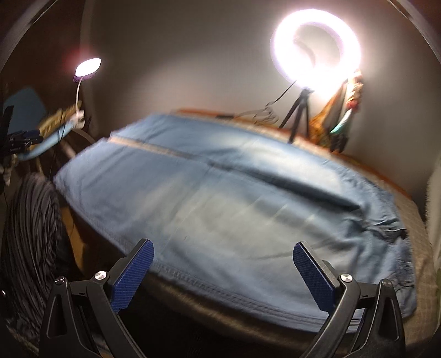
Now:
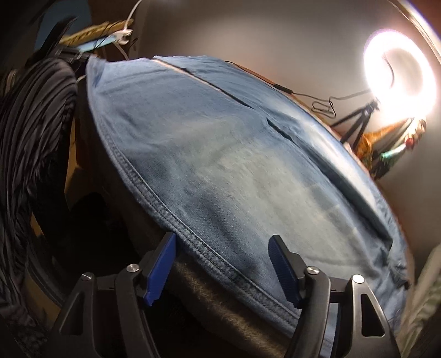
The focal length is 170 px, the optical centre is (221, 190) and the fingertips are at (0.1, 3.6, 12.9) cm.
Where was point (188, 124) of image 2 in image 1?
[150, 196]
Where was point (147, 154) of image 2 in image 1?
[130, 229]
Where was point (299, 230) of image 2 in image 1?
[246, 241]
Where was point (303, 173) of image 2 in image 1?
[245, 195]
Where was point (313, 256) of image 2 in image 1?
[265, 256]
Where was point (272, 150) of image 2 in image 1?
[215, 188]
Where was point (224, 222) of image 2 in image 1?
[185, 255]
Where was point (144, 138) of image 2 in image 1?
[126, 218]
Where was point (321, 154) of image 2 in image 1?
[262, 169]
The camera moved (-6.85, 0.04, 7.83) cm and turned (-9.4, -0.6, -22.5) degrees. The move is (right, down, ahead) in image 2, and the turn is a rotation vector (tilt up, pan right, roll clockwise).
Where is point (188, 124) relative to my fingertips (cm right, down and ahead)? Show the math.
Match in image 1: (150, 196)
Lens distortion: too large to triangulate
Depth ≈ 20.2 cm
Right of the camera ≈ -4.2 cm
Down from the camera ≈ -8.3 cm
From the fingertips = (right, down, depth) − fingertips = (-4.2, -8.3, 20.2) − (0.1, 3.6, 12.9) = (-4.3, -11.9, 7.3) cm
Between the fingers? no
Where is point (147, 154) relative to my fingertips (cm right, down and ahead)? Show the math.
Match in image 1: (130, 229)
Lens distortion: too large to triangulate
Depth ≈ 15.5 cm
Right of the camera ≈ -7.4 cm
Down from the camera ≈ -3.6 cm
From the fingertips = (right, down, depth) − fingertips = (-7.4, -3.6, 15.5) − (0.1, 3.6, 12.9) = (-7.5, -7.2, 2.6) cm
Between the fingers? no
